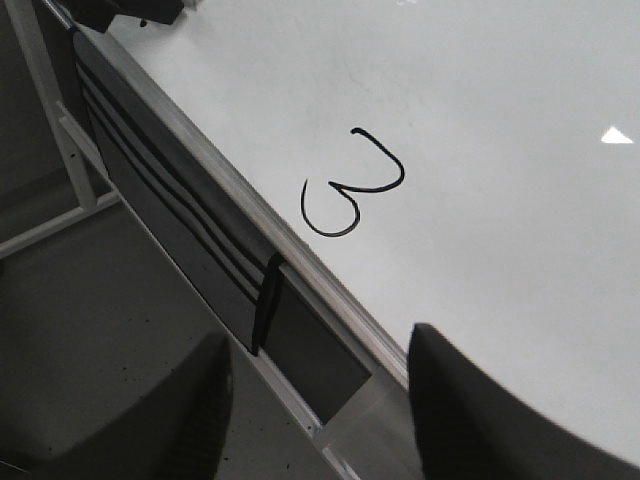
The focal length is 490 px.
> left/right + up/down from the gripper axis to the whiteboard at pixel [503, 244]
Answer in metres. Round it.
right: 0.10 m / down: 0.04 m
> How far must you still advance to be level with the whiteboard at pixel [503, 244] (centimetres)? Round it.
about 16 cm
